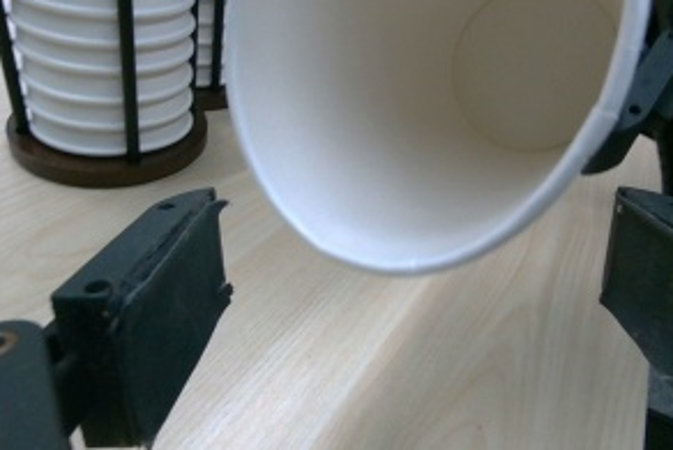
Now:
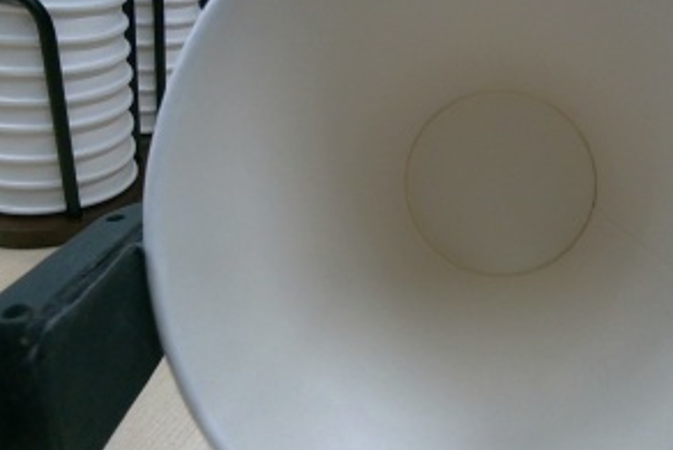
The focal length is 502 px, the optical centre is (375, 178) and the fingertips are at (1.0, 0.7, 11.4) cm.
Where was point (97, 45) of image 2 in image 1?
out of view
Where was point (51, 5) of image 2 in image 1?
out of view
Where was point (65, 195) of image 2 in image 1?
[127, 139]
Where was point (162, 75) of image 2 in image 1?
[220, 28]
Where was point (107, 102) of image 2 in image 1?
[171, 50]
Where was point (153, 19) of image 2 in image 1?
out of view
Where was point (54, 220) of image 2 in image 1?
[115, 163]
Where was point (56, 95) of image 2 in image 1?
[126, 38]
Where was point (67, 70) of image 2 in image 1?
[138, 14]
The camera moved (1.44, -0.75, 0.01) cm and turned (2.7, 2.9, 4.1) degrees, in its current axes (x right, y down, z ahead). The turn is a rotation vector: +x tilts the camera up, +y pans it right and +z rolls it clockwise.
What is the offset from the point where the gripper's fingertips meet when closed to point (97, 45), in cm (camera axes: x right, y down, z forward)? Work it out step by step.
Same point in image 1: out of view, so can't triangulate
Depth ~ 23.9 cm
Right of the camera = (x - centre x) * depth / focal length = (97 - 375) * 23.9 / 502 = -13.2 cm
Down from the camera = (y - centre y) * depth / focal length = (45 - 178) * 23.9 / 502 = -6.3 cm
From the fingertips = (right, down, depth) - fingertips = (-13.2, -6.3, 23.9) - (1.0, 0.7, 11.4) = (-14.2, -7.0, 12.5) cm
Between the fingers? no
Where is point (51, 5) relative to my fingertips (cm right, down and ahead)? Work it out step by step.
Same point in image 1: out of view, so can't triangulate
Depth ~ 21.4 cm
Right of the camera ~ -14.0 cm
Down from the camera ~ -7.4 cm
From the fingertips = (right, down, depth) - fingertips = (-14.0, -7.4, 21.4) - (1.0, 0.7, 11.4) = (-15.0, -8.1, 10.0) cm
Between the fingers? no
